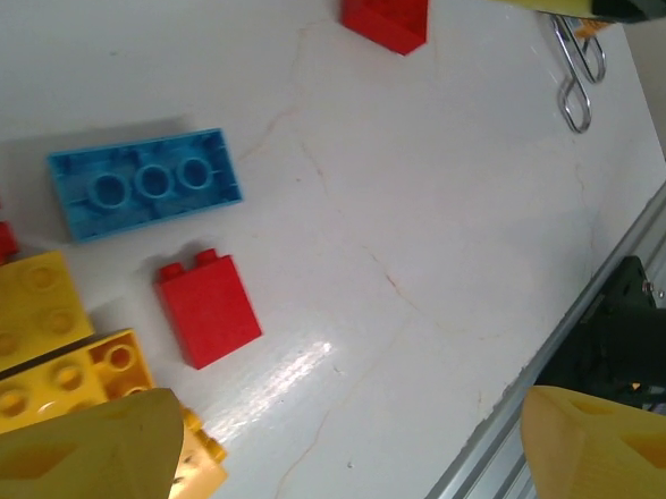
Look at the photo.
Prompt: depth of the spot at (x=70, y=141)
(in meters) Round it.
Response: Approx. 0.17 meters

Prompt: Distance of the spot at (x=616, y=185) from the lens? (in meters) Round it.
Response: Approx. 0.43 meters

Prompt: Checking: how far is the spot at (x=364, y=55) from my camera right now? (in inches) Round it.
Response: Approx. 10 inches

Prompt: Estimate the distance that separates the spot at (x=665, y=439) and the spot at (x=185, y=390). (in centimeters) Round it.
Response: Approx. 17 centimeters

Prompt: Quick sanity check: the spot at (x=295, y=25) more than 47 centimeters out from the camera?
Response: No

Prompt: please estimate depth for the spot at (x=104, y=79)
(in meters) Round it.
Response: Approx. 0.18 meters

